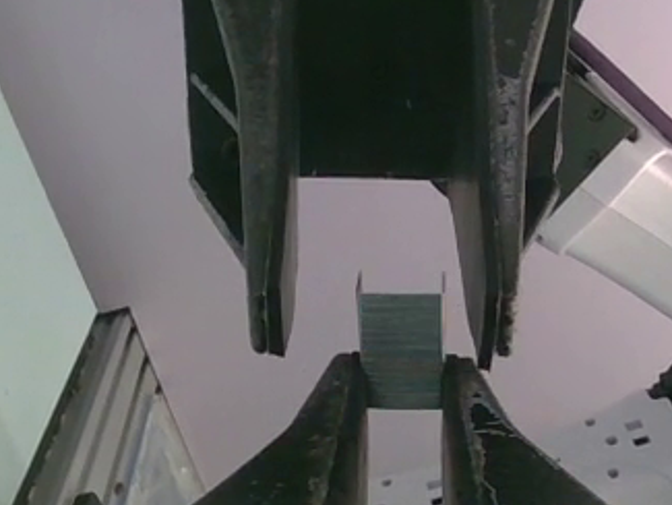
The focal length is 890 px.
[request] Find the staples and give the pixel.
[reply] (x=402, y=332)
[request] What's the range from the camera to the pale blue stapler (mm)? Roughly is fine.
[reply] no pale blue stapler visible
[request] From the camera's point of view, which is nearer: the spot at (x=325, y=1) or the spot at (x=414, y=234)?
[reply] spot at (x=325, y=1)
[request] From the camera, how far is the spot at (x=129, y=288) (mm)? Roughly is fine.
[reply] 740
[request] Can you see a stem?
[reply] no
